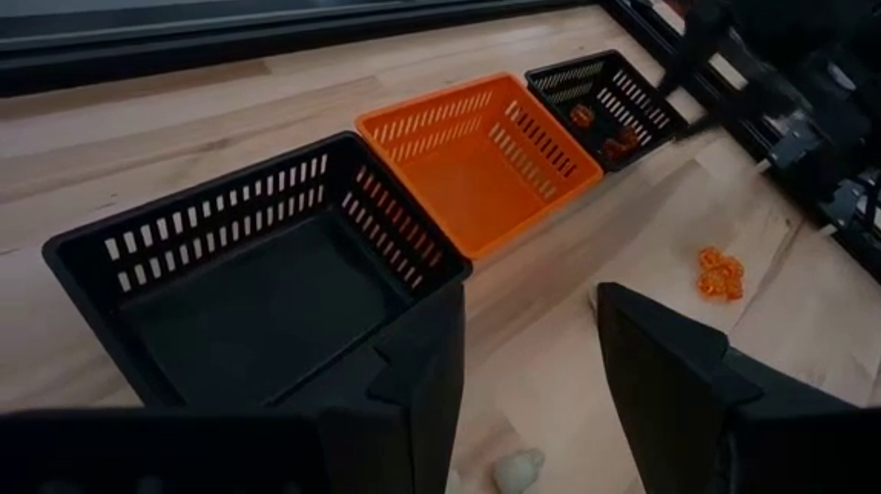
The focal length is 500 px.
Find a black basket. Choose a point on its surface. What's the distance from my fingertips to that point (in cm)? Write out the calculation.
Where the fingertips would meet: at (541, 308), depth ~ 11.0 cm
Black basket: at (237, 279), depth ~ 27.1 cm
Ahead = object depth - fingertip depth = 27.1 - 11.0 = 16.1 cm
Right of the fingertips ~ -15.2 cm
Down from the fingertips ~ 1.3 cm
Distance = sqrt(ahead**2 + right**2 + down**2) = sqrt(16.1**2 + (-15.2)**2 + 1.3**2) = 22.2 cm
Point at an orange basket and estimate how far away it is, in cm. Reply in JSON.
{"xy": [493, 166], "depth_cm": 41.2}
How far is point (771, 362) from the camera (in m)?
0.429
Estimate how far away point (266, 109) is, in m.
0.346
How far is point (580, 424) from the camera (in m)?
0.316
